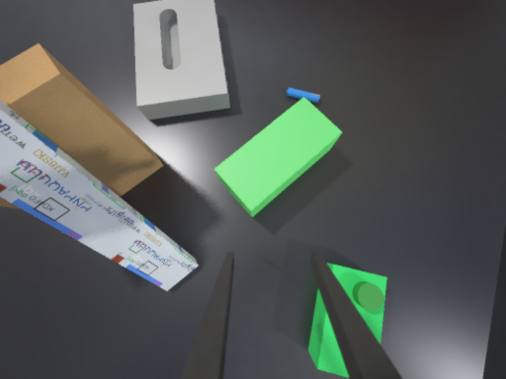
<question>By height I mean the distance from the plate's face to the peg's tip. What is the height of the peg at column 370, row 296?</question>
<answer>1.3 cm</answer>
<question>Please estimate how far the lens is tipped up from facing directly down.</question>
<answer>14 deg</answer>
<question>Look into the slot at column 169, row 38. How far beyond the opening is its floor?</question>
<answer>1.9 cm</answer>
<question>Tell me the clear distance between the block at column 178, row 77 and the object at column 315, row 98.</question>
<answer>7.9 cm</answer>
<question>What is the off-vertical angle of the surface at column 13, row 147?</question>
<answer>36 deg</answer>
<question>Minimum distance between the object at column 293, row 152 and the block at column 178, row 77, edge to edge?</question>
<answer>7.4 cm</answer>
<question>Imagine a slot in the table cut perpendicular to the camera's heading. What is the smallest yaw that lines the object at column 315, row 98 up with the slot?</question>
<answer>17 deg</answer>
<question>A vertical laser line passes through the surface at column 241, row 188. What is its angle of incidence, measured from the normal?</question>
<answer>0 deg</answer>
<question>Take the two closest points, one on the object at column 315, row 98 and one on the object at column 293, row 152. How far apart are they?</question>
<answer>2.9 cm</answer>
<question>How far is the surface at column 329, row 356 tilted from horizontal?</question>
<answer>0 deg</answer>
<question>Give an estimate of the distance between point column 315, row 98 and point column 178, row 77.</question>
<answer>18.1 cm</answer>
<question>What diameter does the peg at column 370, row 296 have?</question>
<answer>2.3 cm</answer>
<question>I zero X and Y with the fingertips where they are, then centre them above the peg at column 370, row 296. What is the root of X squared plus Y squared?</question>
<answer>10.1 cm</answer>
